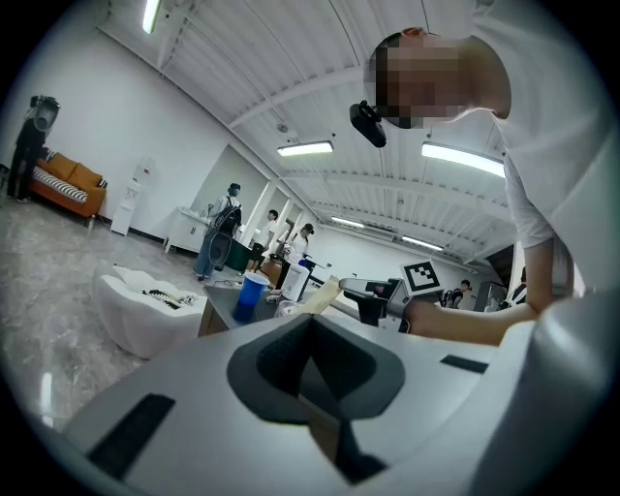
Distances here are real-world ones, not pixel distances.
### how far the spot at pixel 341,214 from the spot at pixel 284,138
Answer in a sentence.
From the spot at pixel 341,214 to the spot at pixel 284,138 it is 9.2 feet.

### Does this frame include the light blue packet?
No.

